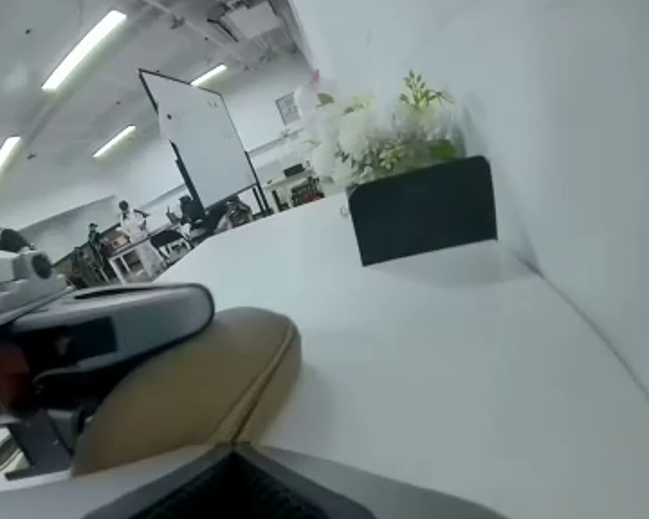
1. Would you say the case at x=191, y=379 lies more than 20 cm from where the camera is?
no
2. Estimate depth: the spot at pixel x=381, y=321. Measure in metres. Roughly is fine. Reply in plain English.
Measured from the camera, the spot at pixel x=381, y=321 is 0.21 m away.
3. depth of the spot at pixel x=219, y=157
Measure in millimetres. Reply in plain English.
The distance between the lens and the spot at pixel x=219, y=157 is 1810 mm.
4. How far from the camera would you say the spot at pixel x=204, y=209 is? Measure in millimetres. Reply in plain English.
The z-distance from the camera to the spot at pixel x=204, y=209 is 1444 mm.
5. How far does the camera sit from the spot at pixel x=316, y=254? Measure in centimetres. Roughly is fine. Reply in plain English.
The spot at pixel x=316, y=254 is at a depth of 39 cm.
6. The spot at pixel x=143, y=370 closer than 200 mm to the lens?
yes
